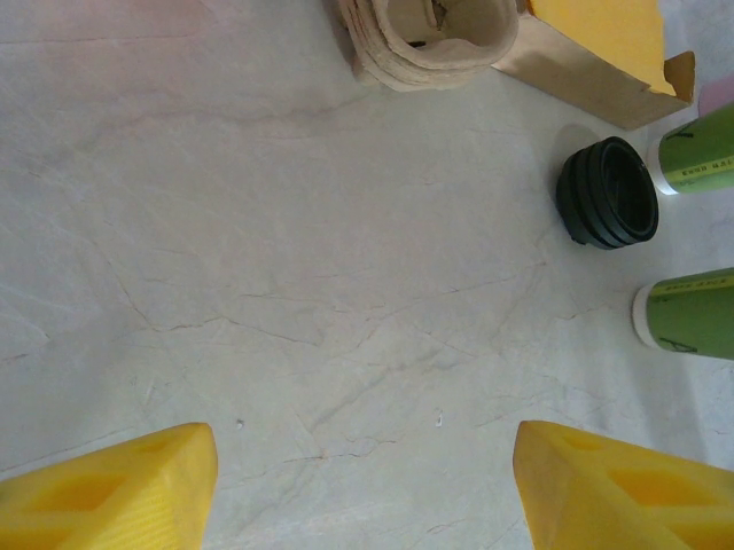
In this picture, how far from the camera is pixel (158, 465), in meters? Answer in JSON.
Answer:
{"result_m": 0.072}
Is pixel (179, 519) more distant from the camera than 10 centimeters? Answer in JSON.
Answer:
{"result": false}
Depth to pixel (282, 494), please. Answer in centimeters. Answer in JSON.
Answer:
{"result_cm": 25.7}
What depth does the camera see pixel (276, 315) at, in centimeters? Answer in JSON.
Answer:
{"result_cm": 26.7}
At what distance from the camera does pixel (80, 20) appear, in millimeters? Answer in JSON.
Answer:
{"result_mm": 236}
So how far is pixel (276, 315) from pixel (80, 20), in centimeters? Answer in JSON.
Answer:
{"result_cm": 19.0}
